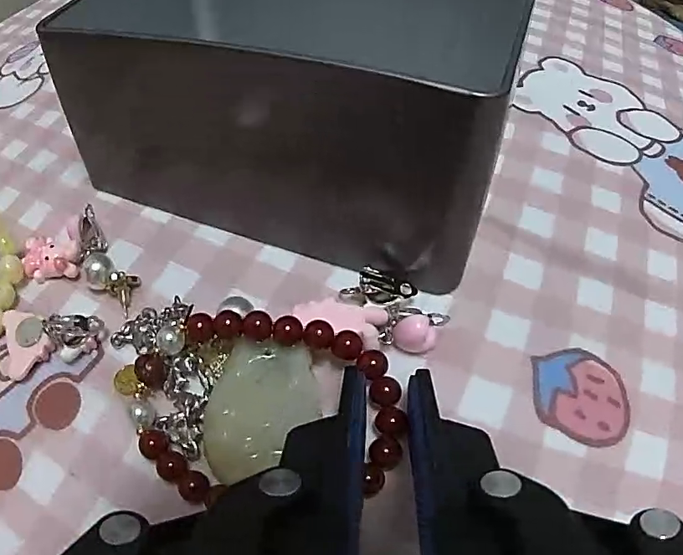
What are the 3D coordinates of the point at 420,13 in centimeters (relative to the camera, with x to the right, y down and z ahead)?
(2.9, -9.9, 17.5)

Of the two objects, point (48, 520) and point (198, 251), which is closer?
point (48, 520)

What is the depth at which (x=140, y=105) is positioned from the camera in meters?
0.135

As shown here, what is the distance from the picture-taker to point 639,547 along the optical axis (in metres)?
0.059

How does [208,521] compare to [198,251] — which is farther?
[198,251]

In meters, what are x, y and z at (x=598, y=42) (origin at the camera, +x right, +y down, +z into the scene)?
(0.152, -0.140, 0.258)

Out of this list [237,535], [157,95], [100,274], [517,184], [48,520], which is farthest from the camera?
[517,184]

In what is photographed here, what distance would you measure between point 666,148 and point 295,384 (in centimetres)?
19.2

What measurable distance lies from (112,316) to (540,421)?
0.125 metres

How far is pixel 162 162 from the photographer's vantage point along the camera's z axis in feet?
0.496

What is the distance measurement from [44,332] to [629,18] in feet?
1.251

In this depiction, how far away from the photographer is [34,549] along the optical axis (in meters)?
0.102

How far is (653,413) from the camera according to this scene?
0.404 ft

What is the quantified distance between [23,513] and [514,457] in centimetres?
12.9

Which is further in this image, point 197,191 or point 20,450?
point 197,191

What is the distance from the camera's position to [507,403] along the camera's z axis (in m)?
0.128

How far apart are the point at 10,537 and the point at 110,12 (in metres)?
0.171

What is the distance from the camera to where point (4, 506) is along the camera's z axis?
10.8 cm

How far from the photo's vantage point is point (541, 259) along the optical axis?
0.158 meters

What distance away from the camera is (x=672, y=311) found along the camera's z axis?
0.470 ft

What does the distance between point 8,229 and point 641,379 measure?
0.222 meters

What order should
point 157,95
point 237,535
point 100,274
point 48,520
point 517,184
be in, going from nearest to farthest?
point 237,535
point 48,520
point 157,95
point 100,274
point 517,184

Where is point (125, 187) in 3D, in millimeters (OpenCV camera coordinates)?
(-77, -31, 171)
